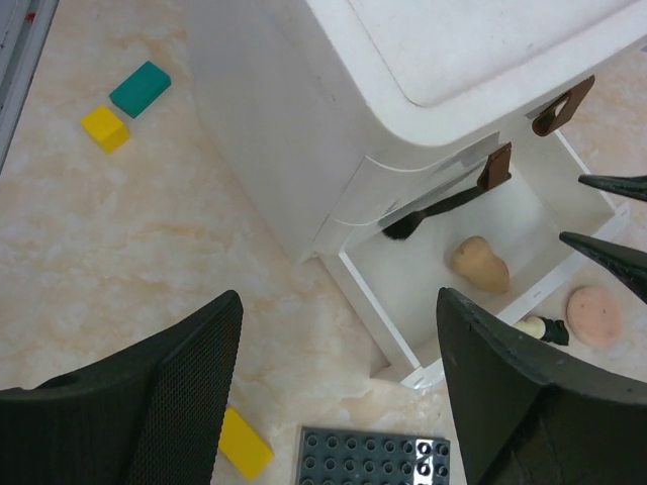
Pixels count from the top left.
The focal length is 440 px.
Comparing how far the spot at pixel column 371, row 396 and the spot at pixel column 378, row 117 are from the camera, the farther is the spot at pixel column 371, row 396.
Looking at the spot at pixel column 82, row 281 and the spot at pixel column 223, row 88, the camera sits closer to the spot at pixel column 223, row 88.
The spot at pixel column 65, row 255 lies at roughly 359 millimeters from the camera.
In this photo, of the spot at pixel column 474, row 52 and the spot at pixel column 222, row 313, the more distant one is the spot at pixel column 474, row 52.
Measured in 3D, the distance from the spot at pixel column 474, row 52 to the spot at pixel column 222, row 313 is 141 millimeters.
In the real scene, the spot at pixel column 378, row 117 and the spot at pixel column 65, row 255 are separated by 313 millimeters, point to point.
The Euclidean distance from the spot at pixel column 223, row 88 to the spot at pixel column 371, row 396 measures 271 millimeters.
